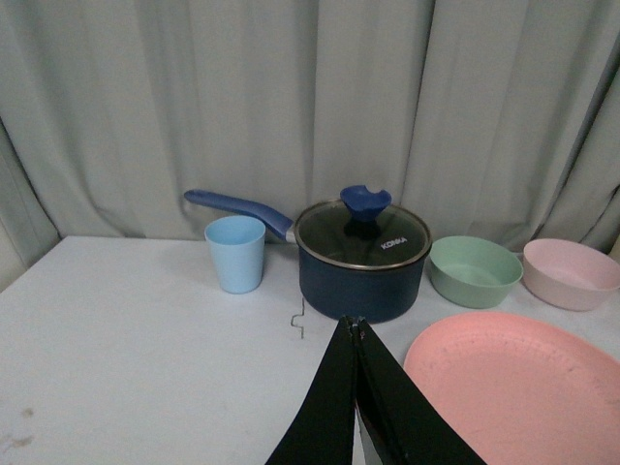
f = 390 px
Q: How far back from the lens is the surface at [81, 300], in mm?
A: 500
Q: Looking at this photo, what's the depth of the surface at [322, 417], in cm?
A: 6.6
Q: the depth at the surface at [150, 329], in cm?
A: 45.9
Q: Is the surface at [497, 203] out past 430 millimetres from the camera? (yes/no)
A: Yes
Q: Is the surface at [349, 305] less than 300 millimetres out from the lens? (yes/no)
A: No
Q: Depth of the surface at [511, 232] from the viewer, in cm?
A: 58.9
